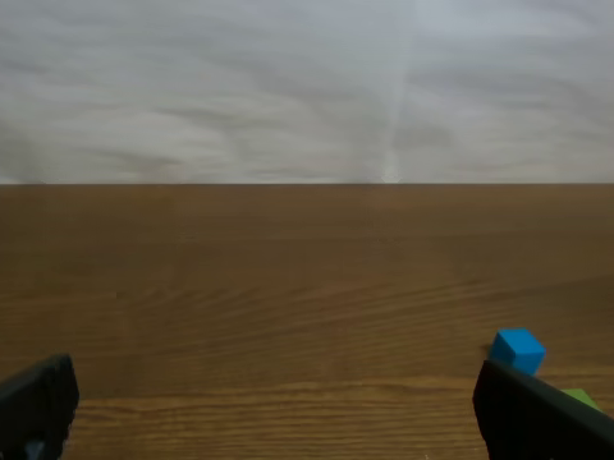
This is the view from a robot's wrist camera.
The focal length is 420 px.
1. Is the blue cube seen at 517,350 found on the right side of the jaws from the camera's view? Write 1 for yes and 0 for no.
1
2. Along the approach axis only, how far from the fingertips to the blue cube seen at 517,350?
18.5 centimetres
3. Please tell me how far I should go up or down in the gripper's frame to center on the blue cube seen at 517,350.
down: 15.1 centimetres
